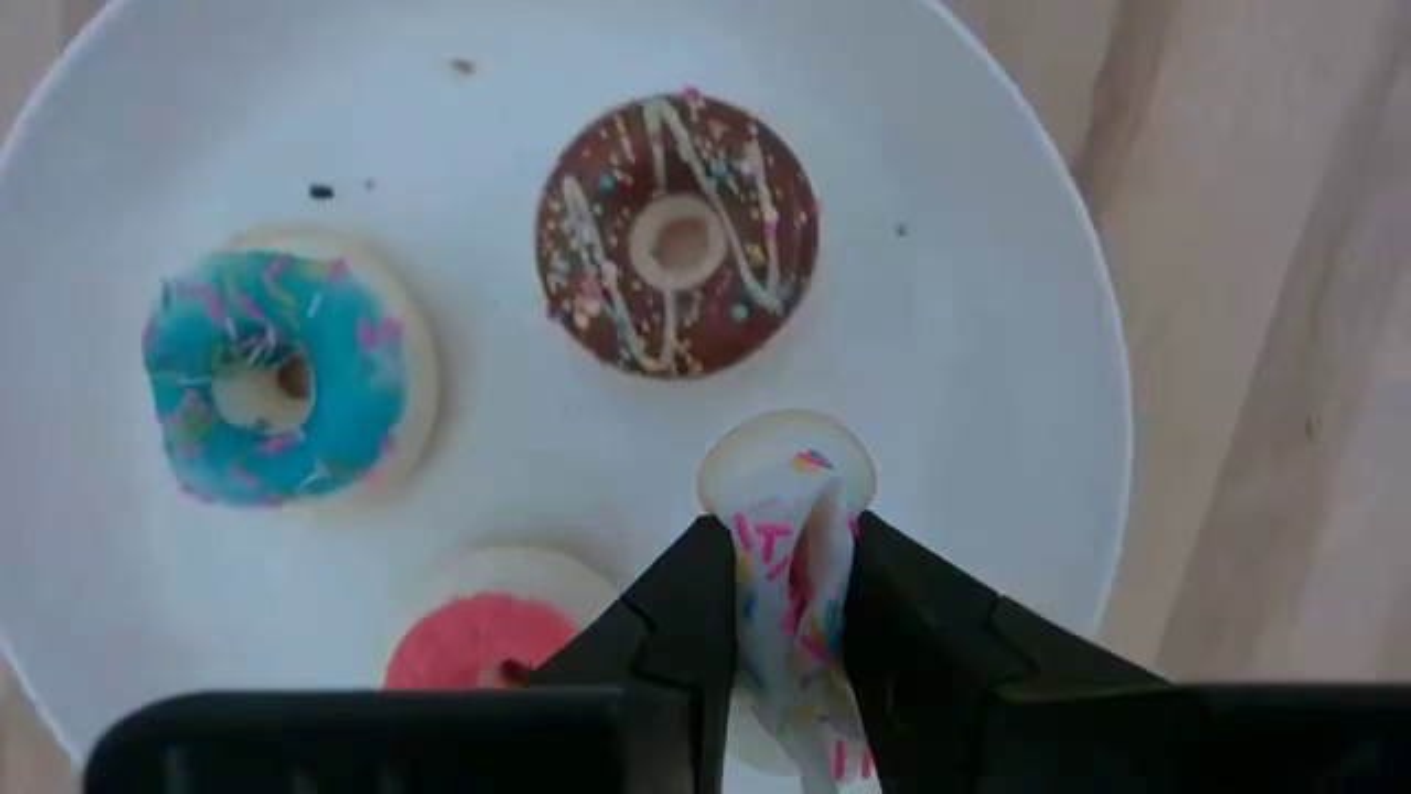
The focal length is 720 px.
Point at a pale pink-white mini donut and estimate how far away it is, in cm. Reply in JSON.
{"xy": [788, 550], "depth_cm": 9.2}
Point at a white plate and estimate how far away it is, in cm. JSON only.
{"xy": [995, 331], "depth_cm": 12.6}
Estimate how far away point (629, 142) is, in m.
0.112
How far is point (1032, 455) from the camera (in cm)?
12.8
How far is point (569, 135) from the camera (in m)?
0.129
